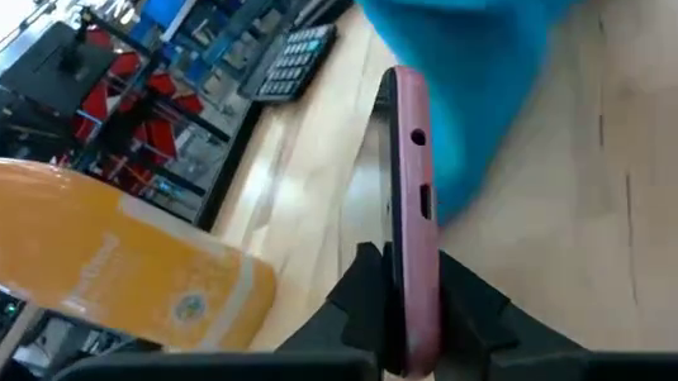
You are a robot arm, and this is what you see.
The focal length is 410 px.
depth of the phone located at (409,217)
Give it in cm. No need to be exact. 9cm
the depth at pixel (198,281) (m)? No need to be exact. 0.28m
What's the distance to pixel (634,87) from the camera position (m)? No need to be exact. 0.17m
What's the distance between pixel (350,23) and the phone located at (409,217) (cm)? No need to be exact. 51cm
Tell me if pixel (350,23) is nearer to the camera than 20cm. No
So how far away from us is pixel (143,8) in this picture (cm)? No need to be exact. 343cm
